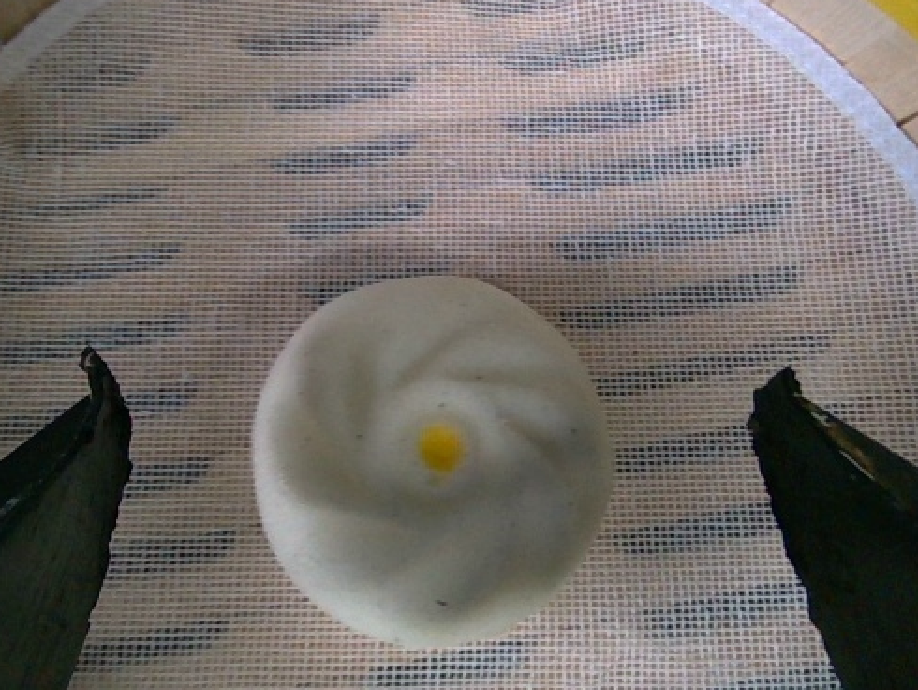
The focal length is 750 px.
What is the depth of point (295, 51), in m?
0.149
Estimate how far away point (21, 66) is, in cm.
13.3
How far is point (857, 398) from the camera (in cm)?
13.7
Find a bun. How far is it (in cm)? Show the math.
Location: (431, 454)
Endpoints: (255, 462), (611, 462)
Span in the image = 611 - 255 = 356 px
Actual span ~ 5.1 cm
Distance from the camera = focal length * actual span / span in the image = 750 * 5.1 / 356 = 10.7 cm
